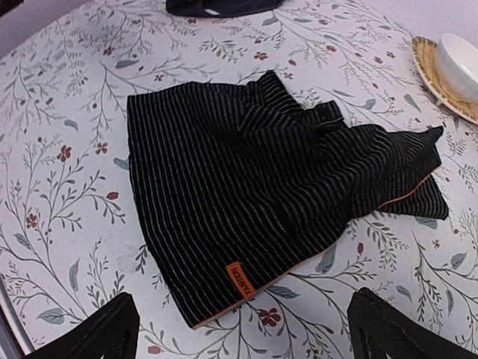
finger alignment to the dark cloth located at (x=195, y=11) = 6.6 cm to the left and 17.4 cm up
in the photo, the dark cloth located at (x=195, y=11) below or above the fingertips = above
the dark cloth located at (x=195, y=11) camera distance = 31.6 cm
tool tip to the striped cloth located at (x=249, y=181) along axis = 12.4 cm
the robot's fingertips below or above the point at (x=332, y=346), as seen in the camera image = above
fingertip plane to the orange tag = 6.4 cm
